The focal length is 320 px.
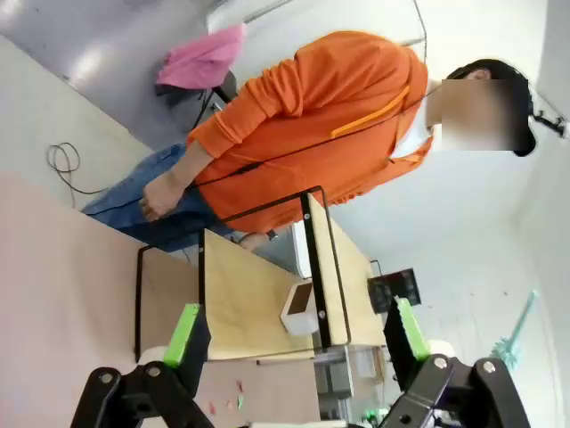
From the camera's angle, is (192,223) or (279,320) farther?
(192,223)

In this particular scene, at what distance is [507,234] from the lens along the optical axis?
11.868 feet

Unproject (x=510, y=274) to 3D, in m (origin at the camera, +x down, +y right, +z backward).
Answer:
(0.584, 2.790, -3.402)

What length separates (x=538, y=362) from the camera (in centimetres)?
274.0

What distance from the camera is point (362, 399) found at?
78.86 inches

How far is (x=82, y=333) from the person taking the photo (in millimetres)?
392

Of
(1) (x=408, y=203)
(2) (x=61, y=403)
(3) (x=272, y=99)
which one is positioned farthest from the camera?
(1) (x=408, y=203)

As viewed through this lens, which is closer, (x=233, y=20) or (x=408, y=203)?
(x=233, y=20)

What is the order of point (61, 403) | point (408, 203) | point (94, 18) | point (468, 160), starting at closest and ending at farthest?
point (61, 403), point (94, 18), point (468, 160), point (408, 203)

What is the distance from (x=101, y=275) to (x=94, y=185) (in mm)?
1142

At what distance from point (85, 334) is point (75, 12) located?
5.501ft

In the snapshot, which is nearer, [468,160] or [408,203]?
[468,160]

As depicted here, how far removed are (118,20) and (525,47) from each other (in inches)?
113.01

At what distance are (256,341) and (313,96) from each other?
467 mm

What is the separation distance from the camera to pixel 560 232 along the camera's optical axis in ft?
8.299

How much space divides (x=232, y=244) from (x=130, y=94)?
1612 mm

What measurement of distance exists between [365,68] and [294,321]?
52.4 centimetres

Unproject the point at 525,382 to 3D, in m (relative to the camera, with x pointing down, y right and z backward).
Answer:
(1.797, 2.733, -2.740)

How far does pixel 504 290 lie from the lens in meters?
3.372

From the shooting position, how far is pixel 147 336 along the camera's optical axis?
1.656 feet

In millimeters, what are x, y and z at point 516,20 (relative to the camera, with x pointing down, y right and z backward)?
(-1546, 1680, -1605)

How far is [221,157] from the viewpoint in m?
0.689

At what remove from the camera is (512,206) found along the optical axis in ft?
11.358
